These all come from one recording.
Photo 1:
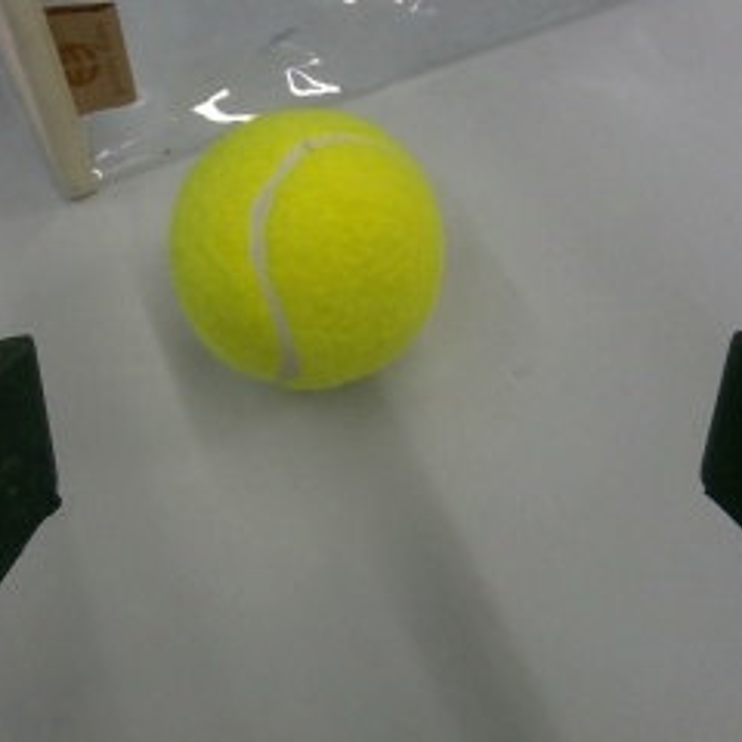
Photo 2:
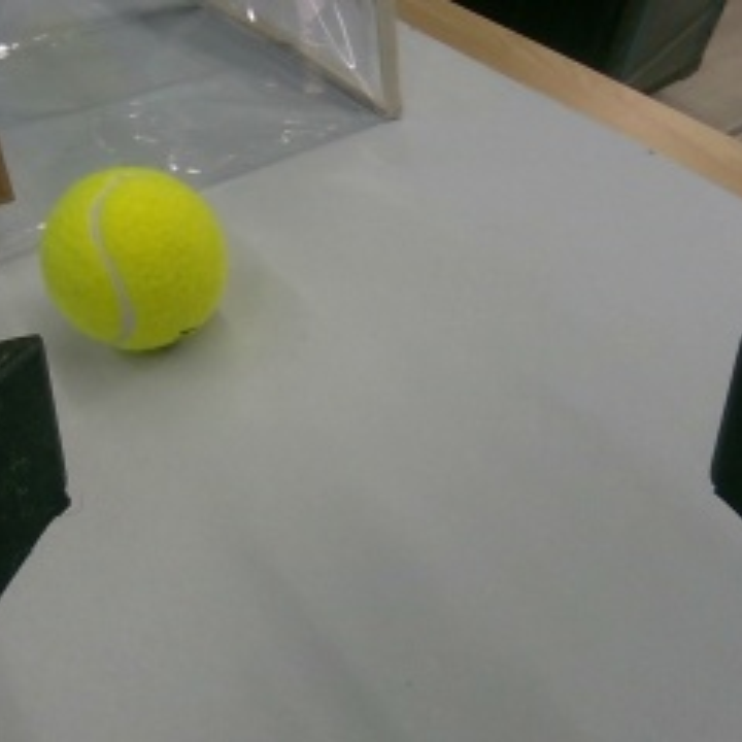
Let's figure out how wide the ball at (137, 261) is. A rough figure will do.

About 6 centimeters, judging by the image.

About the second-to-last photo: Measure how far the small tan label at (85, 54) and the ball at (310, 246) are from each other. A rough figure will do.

Straight line: 9 centimeters.

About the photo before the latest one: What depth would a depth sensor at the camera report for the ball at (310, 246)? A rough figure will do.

Close to 13 centimeters.

